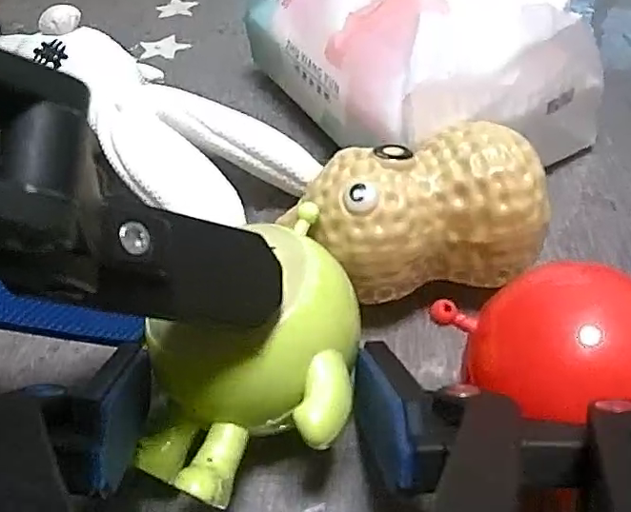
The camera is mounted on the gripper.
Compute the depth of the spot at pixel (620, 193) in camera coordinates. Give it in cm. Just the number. 23.2
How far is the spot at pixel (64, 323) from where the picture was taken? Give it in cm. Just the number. 15.1
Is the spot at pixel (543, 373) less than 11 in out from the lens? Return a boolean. true
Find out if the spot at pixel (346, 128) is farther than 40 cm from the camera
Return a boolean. false
